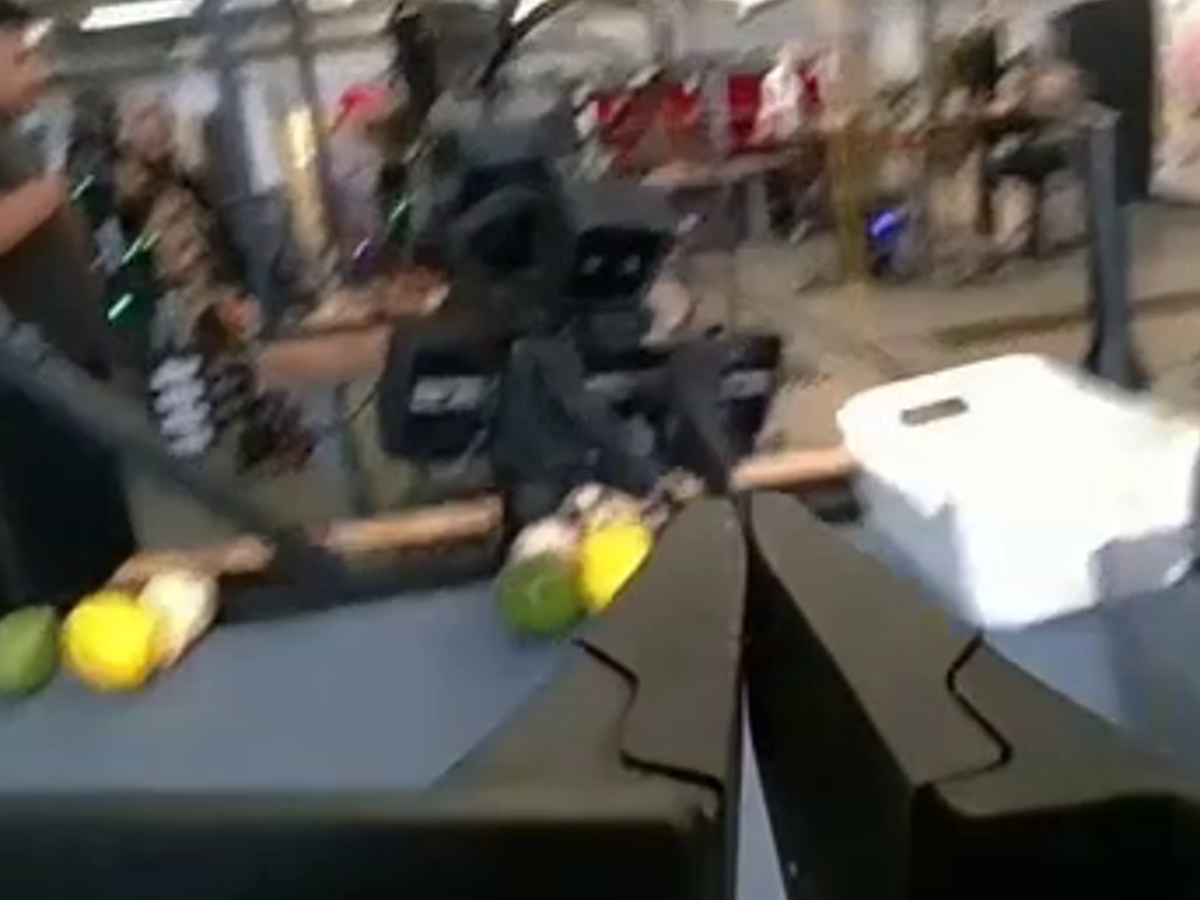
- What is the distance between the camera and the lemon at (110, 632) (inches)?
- It's 26.2 in away.
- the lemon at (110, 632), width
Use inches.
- It measures about 2.1 in.
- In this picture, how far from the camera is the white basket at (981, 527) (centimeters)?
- The white basket at (981, 527) sits about 58.4 cm away.
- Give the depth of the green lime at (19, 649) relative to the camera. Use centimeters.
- It's 67.5 cm away.
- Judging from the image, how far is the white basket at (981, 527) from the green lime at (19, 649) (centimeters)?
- About 55.8 cm apart.
